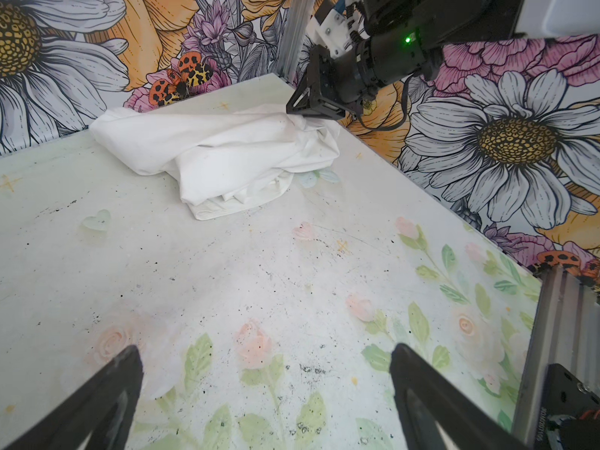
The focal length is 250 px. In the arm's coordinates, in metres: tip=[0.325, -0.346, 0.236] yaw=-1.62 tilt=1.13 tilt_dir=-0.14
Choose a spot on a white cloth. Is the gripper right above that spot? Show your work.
White cloth: pixel (233, 158)
Spot straight below the gripper: (227, 404)
Offset right in the image ≈ -0.021 m (as if seen from straight overhead; perspective puts the point's pixel right of the landing spot)
Offset up in the image ≈ 0.276 m
Image right, in the arm's axes = (cos(yaw), sin(yaw)) = (cos(-1.62), sin(-1.62)) = (-0.049, -0.999)
Image up, in the arm's axes = (-sin(yaw), cos(yaw)) = (0.999, -0.049)
Move = offset right × image right + offset up × image up = -0.021 × (-0.049, -0.999) + 0.276 × (0.999, -0.049) = (0.277, 0.007) m
New position = tip + move = (0.325, -0.346) + (0.277, 0.007) = (0.602, -0.339) m
Length of the move = √(0.277² + 0.007²) = 0.277 m
Lined up (within 0.02 m)? 0.277 ≥ 0.02, so no
